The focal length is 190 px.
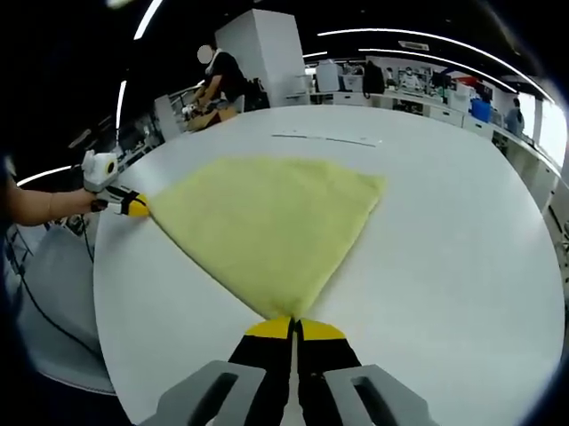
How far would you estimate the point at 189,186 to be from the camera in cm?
32.0

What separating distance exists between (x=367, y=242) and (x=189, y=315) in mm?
174

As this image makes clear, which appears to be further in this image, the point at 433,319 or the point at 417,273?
the point at 417,273

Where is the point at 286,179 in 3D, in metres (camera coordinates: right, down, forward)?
(-0.008, -0.070, 0.251)

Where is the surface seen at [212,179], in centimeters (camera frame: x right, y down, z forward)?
(-14.8, -9.5, 31.6)

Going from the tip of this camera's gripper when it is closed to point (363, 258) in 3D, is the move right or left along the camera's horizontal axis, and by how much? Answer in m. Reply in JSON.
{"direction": "right", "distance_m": 0.049}

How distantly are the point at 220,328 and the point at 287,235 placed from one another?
0.102m

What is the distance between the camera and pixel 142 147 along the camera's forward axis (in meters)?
3.522

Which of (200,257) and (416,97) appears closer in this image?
(200,257)

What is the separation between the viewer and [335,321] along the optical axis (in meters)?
0.120

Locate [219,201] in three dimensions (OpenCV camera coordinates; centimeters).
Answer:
(-10.1, -4.0, 24.4)

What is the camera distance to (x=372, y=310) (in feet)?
0.393

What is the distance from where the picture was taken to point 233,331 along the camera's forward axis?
0.407 feet

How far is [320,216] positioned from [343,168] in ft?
0.409

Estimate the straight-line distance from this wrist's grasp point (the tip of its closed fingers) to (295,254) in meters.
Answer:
0.049

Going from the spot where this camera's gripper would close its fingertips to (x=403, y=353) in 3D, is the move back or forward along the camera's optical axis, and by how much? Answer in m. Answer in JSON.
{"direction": "back", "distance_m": 0.037}

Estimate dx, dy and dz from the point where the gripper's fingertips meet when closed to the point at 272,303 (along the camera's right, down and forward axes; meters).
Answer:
(-0.026, -0.001, 0.004)

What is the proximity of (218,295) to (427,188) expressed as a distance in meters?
0.285

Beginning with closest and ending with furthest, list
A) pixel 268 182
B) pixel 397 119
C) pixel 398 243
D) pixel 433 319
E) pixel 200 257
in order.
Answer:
pixel 433 319 < pixel 398 243 < pixel 200 257 < pixel 268 182 < pixel 397 119

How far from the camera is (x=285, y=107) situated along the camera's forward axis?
0.982 metres

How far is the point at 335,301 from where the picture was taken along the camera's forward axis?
131mm

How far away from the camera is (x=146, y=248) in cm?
21.8

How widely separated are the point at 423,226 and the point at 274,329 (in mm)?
175

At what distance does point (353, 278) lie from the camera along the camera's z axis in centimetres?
14.2

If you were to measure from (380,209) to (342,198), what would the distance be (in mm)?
45

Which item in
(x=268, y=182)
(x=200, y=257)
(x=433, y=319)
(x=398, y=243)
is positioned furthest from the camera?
(x=268, y=182)
